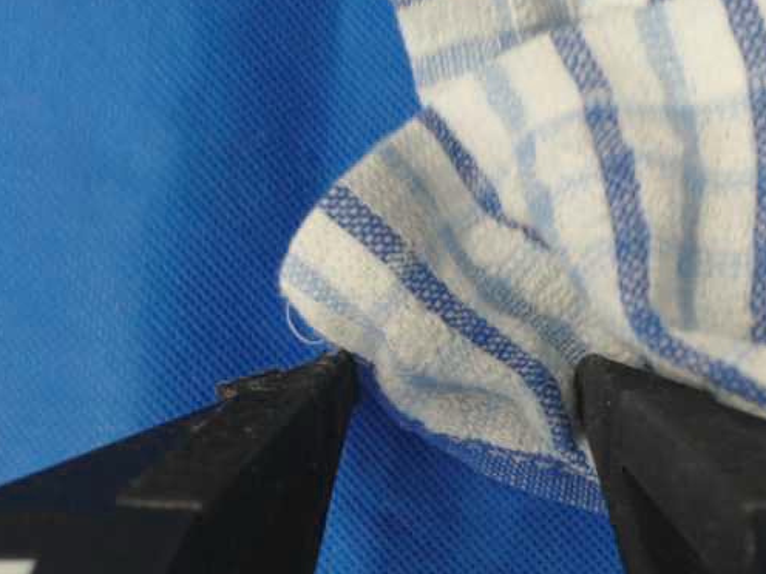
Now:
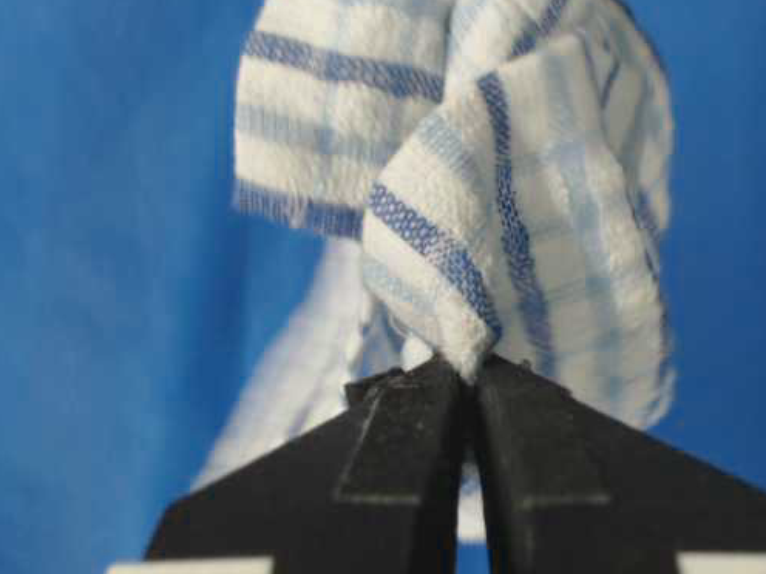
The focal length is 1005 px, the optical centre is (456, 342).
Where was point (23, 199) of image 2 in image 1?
out of view
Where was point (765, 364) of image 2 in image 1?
out of view
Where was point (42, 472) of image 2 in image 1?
out of view
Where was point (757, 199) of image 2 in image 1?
out of view
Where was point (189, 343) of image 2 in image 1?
out of view
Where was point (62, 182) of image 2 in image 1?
out of view
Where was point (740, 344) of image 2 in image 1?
out of view
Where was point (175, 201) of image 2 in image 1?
out of view
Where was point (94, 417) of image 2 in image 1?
[16, 94]
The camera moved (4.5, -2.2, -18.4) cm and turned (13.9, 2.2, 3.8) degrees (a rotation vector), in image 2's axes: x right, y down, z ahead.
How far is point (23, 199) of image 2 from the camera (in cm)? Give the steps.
In image 1: out of view, so can't triangulate
Depth by eye ≈ 37.5 cm
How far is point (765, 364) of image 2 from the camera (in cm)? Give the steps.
In image 1: out of view, so can't triangulate
Depth by eye ≈ 36.0 cm
